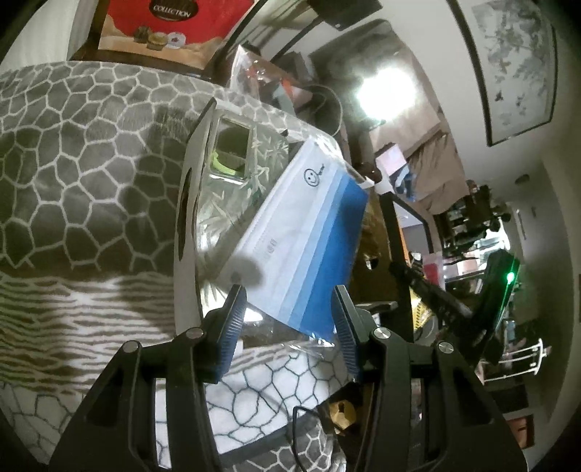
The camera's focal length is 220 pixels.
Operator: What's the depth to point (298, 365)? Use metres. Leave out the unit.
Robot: 0.206
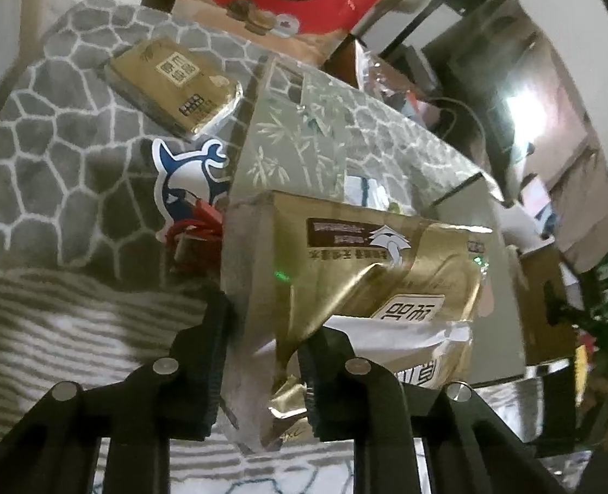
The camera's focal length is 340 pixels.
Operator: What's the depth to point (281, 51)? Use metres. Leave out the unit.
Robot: 0.584
